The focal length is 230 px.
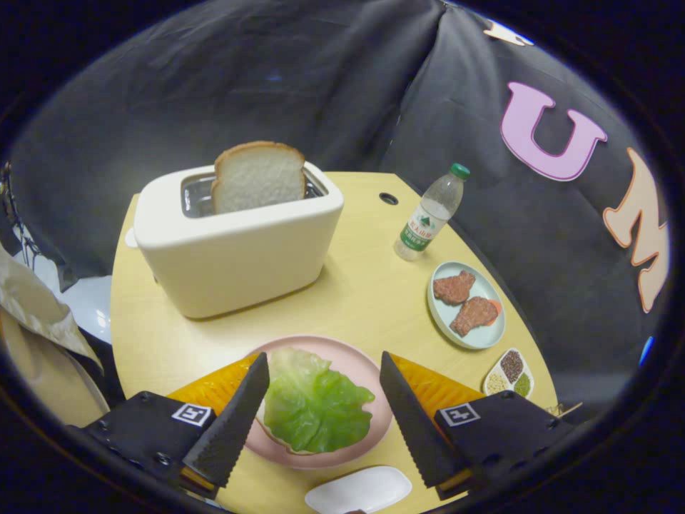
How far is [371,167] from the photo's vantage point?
84.0 centimetres

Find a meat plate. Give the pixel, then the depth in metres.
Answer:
(442, 314), 0.381 metres

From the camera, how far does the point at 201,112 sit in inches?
16.77

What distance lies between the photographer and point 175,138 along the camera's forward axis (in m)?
0.445

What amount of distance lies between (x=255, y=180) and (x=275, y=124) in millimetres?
529

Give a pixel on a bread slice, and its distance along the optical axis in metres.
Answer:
(257, 176), 0.212 metres

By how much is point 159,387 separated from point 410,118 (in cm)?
98.1

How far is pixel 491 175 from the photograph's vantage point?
1.651 feet

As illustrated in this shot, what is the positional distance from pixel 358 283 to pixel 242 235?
238 mm

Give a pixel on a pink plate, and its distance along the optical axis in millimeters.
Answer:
(363,364), 267 millimeters

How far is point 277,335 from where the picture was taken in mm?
286

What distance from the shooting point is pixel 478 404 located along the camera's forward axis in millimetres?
63

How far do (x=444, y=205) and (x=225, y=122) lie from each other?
61.7 cm

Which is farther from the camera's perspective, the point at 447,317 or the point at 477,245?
the point at 477,245

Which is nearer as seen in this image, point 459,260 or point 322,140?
point 459,260

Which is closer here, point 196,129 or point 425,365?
point 425,365

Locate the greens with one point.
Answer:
(313,406)

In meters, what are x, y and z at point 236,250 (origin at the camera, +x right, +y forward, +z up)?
(-0.097, 0.200, 0.008)

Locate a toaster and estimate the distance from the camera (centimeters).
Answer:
[235,250], 19.9 centimeters

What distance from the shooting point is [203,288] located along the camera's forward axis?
8.52 inches

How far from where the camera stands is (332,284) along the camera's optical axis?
36.8cm

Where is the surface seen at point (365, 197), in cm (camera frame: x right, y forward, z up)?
(6.0, 57.6, 17.4)

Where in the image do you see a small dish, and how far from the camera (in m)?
[510,373], 0.306 m
